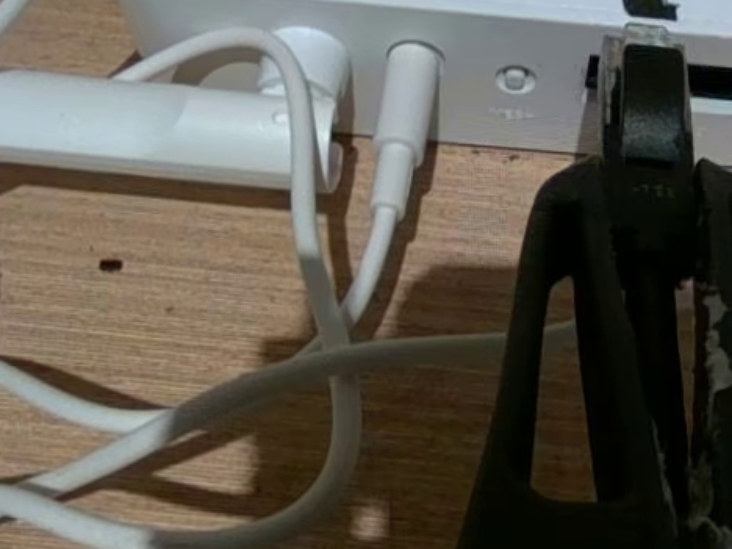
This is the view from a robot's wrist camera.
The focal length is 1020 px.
### From this vantage point, how far off is point (244, 238)? Round it. Spell it out.
seven inches

### How much distance separates the camera from point (168, 529)? Round it. Spell it out.
six inches

### Need depth of point (193, 402) from the camera. Round it. Spell it out.
six inches

### how far away is point (448, 443) from the camera in this shot
Round it. Spell it out.
six inches

### please estimate depth for point (346, 541)
Round it. Spell it out.
six inches

### Could you estimate how far point (58, 135) is from the camera? Round it. Spell it out.
six inches

